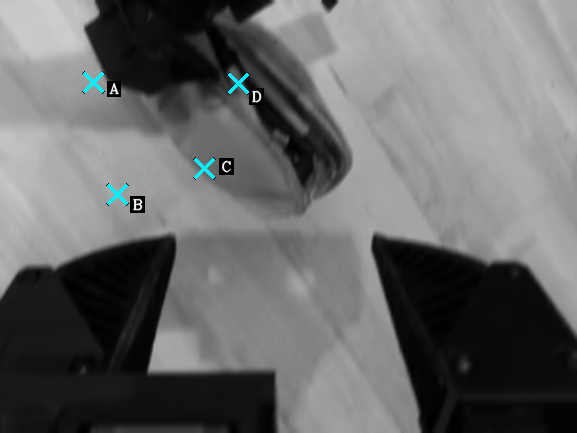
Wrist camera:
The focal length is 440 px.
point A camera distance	38.0 cm
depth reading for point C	37.5 cm
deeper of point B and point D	point B
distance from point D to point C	8.1 cm
